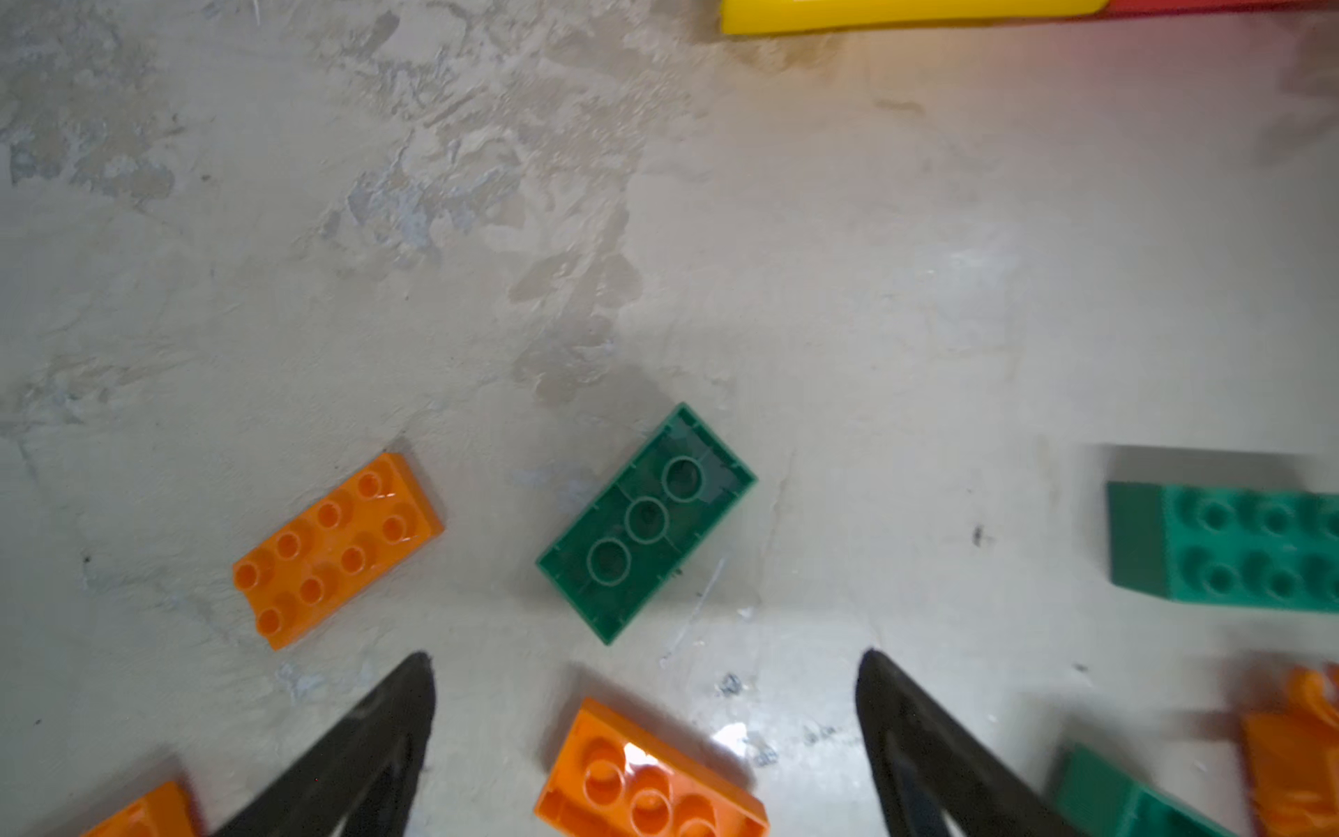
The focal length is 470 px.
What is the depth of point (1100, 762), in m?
0.137
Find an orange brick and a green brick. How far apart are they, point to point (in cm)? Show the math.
Orange brick: pixel (341, 545), depth ≈ 15.7 cm
Green brick: pixel (639, 530), depth ≈ 14.4 cm
Difference across the image ≈ 10.0 cm
Depth difference = 15.7 - 14.4 = 1.3 cm
Total distance = sqrt(difference across the image^2 + depth difference^2) = sqrt(10.0^2 + 1.3^2) = 10.1 cm
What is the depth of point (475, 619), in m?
0.162
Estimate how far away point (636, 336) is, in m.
0.170
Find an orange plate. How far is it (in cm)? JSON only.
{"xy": [160, 800], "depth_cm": 15.1}
